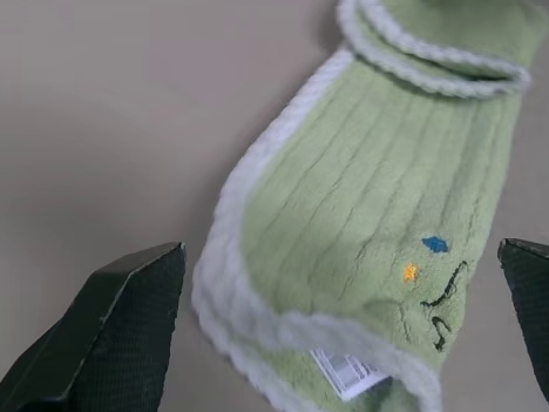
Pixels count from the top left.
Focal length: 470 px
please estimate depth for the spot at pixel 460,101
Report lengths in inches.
9.5
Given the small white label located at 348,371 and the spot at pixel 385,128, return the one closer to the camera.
small white label located at 348,371
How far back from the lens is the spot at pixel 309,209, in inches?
7.3
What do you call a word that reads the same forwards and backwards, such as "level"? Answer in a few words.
A palindrome
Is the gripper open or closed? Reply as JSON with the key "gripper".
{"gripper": "open"}
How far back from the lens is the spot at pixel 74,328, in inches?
2.6
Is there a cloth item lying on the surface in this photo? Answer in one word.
Yes
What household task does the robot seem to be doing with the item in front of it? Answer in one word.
Folding
